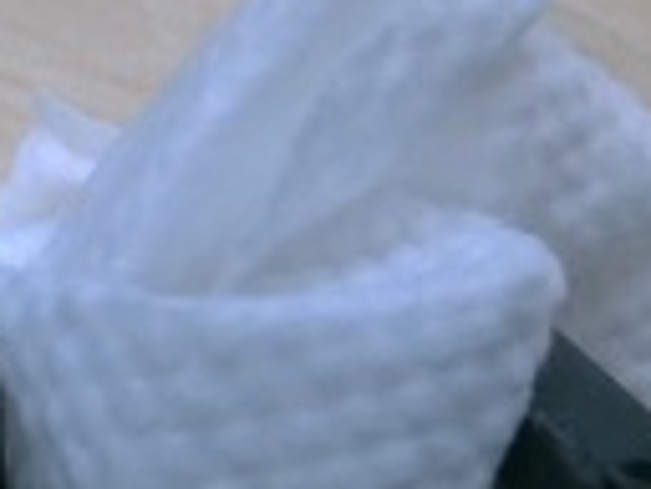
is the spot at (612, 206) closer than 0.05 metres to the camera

no

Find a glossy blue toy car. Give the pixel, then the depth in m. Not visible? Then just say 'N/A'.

N/A

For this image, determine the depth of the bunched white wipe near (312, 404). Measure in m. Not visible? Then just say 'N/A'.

0.075 metres

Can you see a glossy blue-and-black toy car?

no

